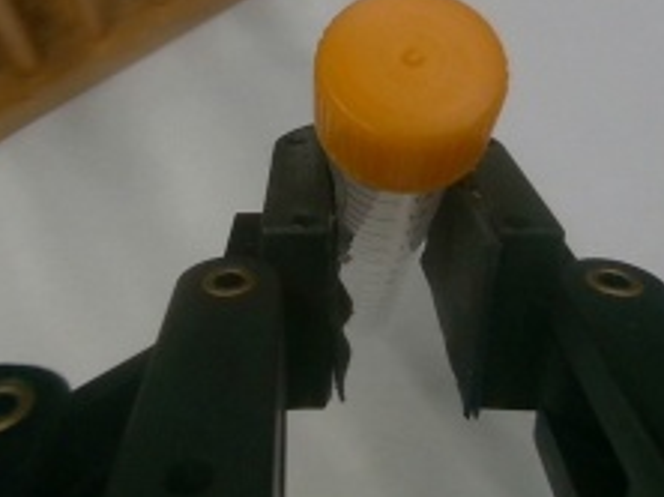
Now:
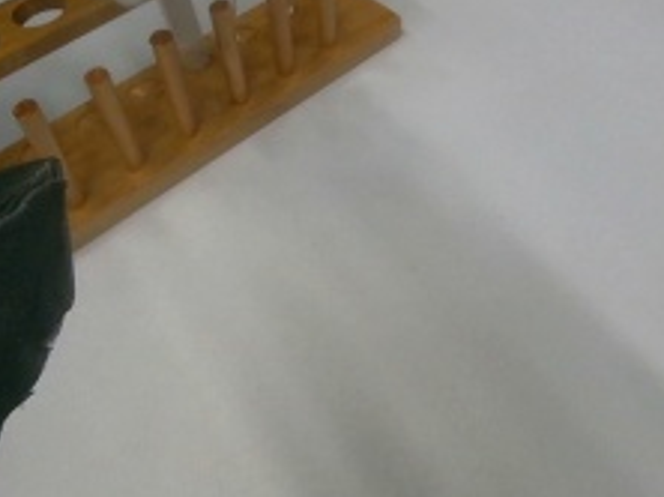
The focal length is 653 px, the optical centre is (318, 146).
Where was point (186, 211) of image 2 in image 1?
[91, 126]
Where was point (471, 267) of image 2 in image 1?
hidden
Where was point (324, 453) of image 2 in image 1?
hidden
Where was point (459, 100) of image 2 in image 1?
hidden
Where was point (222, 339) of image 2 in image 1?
[122, 279]
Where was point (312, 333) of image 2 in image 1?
hidden
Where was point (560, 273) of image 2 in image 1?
hidden
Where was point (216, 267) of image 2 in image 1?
[121, 195]
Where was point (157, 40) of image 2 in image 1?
out of view
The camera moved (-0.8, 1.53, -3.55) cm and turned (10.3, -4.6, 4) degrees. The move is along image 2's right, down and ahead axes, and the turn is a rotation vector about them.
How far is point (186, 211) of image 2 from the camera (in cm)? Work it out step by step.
In image 1: (91, 126)
Lens distortion: small
With the camera's turn undone = (91, 126) rotated by (-10.3, 4.6, -4) degrees = (149, 257)
Parallax in y = 257 - 211 = 46 px
Pixels from centre = 257 - 146 = 111 px
Depth = (focal length * move down - pixels from centre * move ahead) / parallax = (653 * 1.53 - 111 * (-3.55)) / 46 = (999.09 - (-394.05)) / 46 = 1393.14 / 46 = 30.3 cm
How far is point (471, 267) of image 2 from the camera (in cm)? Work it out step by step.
In image 1: hidden, so can't triangulate
Depth by eye ≈ 26.9 cm
